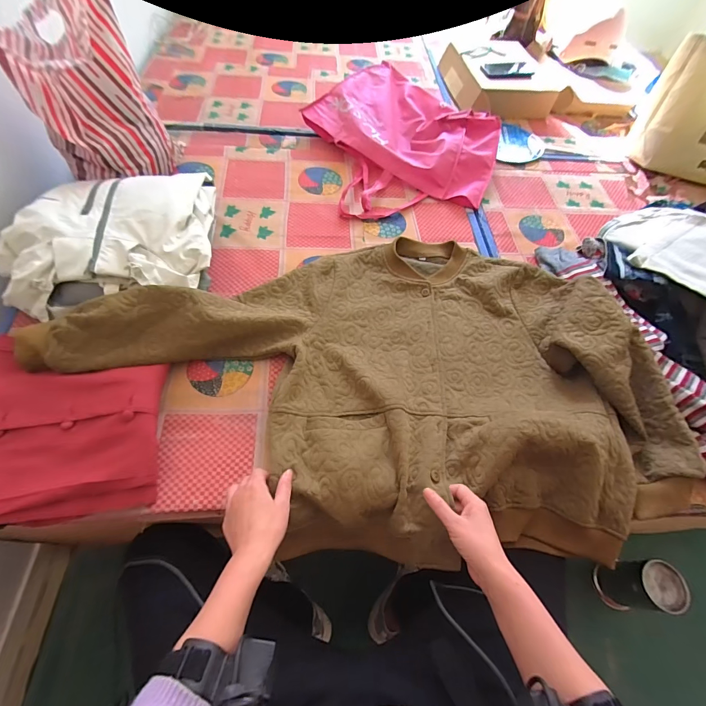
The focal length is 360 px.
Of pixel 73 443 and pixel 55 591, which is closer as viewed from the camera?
pixel 73 443

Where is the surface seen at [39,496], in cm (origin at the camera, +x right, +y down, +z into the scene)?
(-40.8, 18.7, 46.5)

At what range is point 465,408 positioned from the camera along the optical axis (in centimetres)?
61.4

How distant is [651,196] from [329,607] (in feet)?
4.87

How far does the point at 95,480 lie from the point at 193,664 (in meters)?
0.29

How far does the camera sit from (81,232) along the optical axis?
64.3 cm

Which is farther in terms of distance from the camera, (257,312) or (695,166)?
(695,166)

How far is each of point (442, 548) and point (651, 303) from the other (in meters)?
0.69

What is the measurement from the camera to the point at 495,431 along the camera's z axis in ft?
1.78

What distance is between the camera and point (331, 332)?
0.68 m

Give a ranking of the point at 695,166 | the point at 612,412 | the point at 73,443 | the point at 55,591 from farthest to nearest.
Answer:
1. the point at 695,166
2. the point at 55,591
3. the point at 612,412
4. the point at 73,443

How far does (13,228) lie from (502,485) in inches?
36.13

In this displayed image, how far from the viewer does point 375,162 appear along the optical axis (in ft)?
3.12

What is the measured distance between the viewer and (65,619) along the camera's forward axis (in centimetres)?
87.9

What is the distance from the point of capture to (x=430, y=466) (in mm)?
534

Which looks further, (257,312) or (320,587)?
(320,587)

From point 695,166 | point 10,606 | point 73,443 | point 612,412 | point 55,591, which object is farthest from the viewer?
point 695,166

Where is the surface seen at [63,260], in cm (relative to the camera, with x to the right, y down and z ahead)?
(-49.3, -15.7, 60.9)

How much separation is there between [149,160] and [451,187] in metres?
0.73

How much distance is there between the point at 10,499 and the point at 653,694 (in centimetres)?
150.0

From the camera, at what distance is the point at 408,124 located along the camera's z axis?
3.573 feet

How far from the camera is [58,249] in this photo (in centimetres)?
61.2

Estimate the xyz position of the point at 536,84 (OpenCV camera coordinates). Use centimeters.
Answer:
(61.0, -89.0, 118.5)
